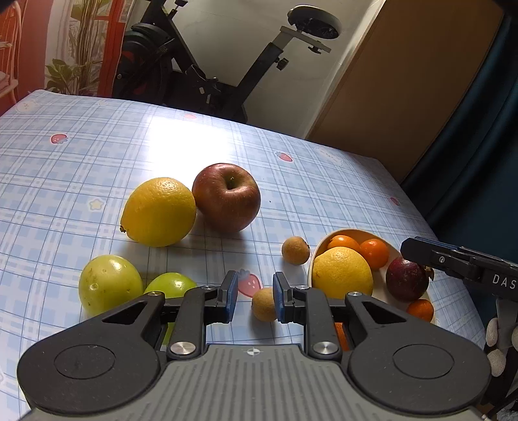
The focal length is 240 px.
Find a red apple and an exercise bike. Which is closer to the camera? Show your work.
Red apple: at (225, 192), depth: about 19.5 cm
Exercise bike: at (146, 76), depth: about 86.2 cm
Depths: 19.5 < 86.2
Closer to the camera: red apple
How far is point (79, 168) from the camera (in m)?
0.211
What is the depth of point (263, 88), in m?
1.088
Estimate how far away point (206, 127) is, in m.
0.368
